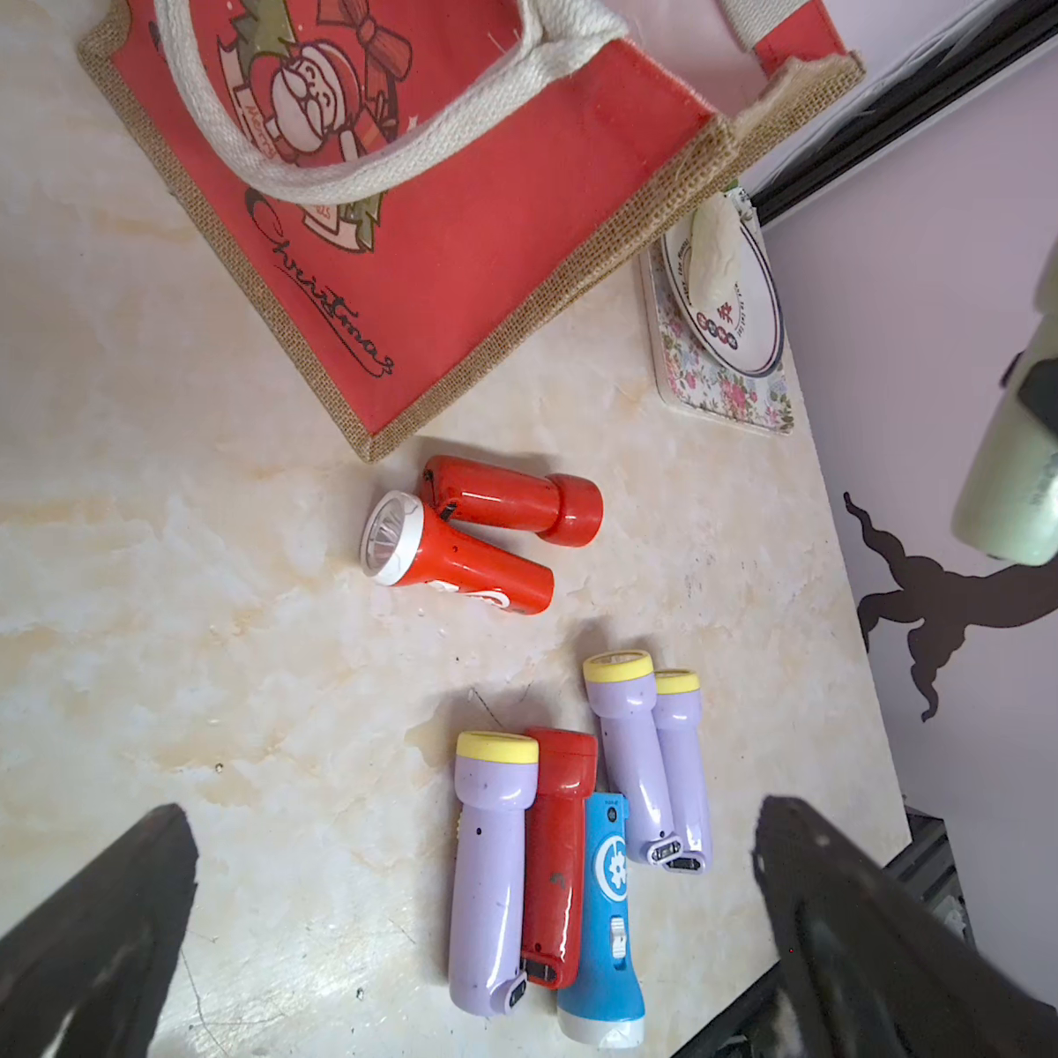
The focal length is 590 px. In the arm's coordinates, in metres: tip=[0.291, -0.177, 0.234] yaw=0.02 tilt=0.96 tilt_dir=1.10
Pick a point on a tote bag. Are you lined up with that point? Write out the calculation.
Tote bag: at (532, 302)
Where the gripper would land if it went straight down: (203, 771)
Offset right in the picture ≈ 0.067 m
Offset up in the picture ≈ 0.163 m
Picture right, in the arm's axes = (cos(yaw), sin(yaw)) = (cos(0.02), sin(0.02)) = (1.000, 0.020)
Picture up, in the arm's axes = (-sin(yaw), cos(yaw)) = (-0.020, 1.000)
Move = offset right × picture right + offset up × picture up = 0.067 × (1.000, 0.020) + 0.163 × (-0.020, 1.000) = (0.064, 0.164) m
Goal = tip + move = (0.291, -0.177) + (0.064, 0.164) = (0.355, -0.013) m
Distance to move = √(0.064² + 0.164²) = 0.176 m
Lined up (within 0.02 m)? 0.176 ≥ 0.02, so no
